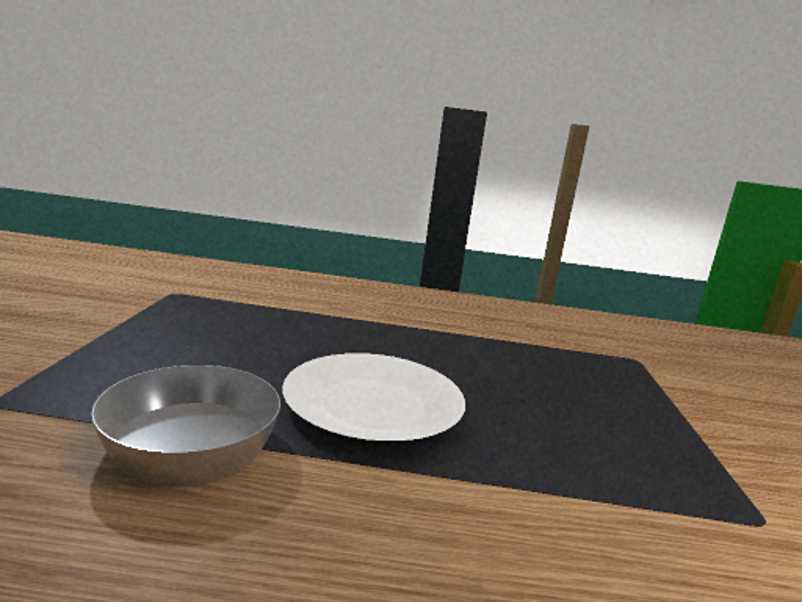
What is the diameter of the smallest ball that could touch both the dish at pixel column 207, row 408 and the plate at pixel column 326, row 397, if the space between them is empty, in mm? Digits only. 21
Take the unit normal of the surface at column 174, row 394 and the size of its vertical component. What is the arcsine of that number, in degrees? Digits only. 22
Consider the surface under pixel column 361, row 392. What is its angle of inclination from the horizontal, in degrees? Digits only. 0
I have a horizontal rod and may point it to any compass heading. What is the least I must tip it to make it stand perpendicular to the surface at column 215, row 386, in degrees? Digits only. 19
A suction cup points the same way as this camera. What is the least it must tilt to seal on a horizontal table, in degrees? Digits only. 72
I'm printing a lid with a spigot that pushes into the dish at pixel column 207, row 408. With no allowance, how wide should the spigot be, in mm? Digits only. 145
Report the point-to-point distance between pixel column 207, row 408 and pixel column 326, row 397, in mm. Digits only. 118
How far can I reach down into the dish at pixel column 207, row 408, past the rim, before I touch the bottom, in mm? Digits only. 34
